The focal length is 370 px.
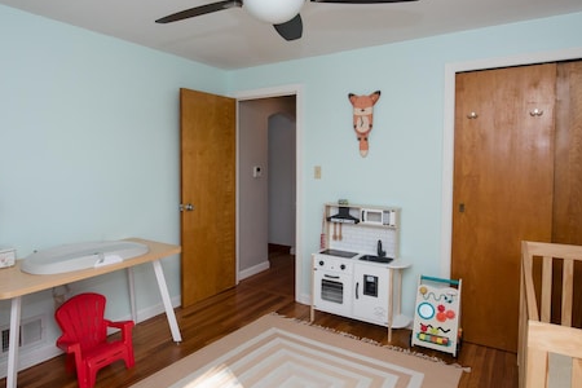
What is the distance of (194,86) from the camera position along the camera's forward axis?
357 centimetres

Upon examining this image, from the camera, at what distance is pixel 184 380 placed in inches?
90.2

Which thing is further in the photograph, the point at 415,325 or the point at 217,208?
the point at 217,208

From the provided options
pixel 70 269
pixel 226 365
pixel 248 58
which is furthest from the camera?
pixel 248 58

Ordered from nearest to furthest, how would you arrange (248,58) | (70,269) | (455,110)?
1. (70,269)
2. (455,110)
3. (248,58)

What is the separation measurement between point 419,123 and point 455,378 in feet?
6.02

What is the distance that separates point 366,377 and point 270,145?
3976 millimetres

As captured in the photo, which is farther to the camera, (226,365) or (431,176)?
(431,176)

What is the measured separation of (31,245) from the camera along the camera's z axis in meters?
2.37

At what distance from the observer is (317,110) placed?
11.5 ft

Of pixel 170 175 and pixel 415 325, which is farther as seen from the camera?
pixel 170 175

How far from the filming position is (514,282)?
2865mm

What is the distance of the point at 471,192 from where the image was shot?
2944 mm

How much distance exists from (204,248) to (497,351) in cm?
254

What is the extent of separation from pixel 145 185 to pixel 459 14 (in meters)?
2.74

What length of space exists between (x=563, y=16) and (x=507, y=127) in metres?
0.78

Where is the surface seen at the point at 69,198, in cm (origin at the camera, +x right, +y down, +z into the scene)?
(-164, 3, 258)

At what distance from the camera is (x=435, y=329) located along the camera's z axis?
111 inches

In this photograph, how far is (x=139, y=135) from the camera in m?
3.06

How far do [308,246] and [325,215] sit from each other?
0.41 metres

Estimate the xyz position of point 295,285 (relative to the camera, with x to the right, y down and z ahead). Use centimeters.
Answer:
(3, 97, 400)

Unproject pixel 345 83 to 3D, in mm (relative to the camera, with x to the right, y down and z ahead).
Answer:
(485, -1007, 3345)

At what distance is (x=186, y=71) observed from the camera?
347 centimetres
